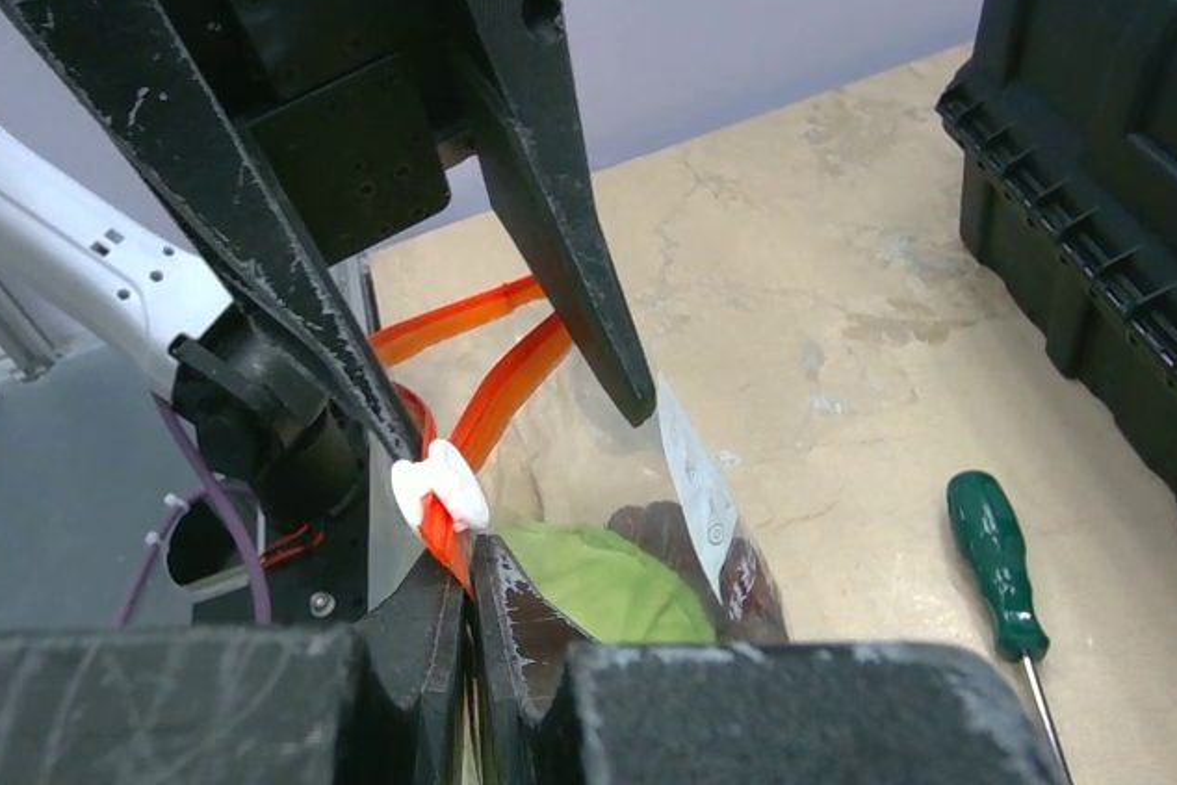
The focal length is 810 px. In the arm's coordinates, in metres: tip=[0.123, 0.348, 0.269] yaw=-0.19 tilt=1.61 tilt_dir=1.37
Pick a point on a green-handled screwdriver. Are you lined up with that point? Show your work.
Green-handled screwdriver: at (984, 524)
Going straight down, the gripper lands: below the picture
Error right in the picture: about 0.180 m
Error up in the picture: about 0.135 m
Picture right, in the arm's axes = (cos(yaw), sin(yaw)) = (cos(-0.19), sin(-0.19)) = (0.982, -0.189)
Picture up, in the arm's axes = (-sin(yaw), cos(yaw)) = (0.189, 0.982)
Move = error right * picture right + error up * picture up = 0.180 * (0.982, -0.189) + 0.135 * (0.189, 0.982) = (0.202, 0.099) m
Goal = tip + move = (0.123, 0.348) + (0.202, 0.099) = (0.325, 0.447) m
Length of the move = sqrt(0.202^2 + 0.099^2) = 0.225 m
Lined up (within 0.02 m)? 0.225 >= 0.02, so no
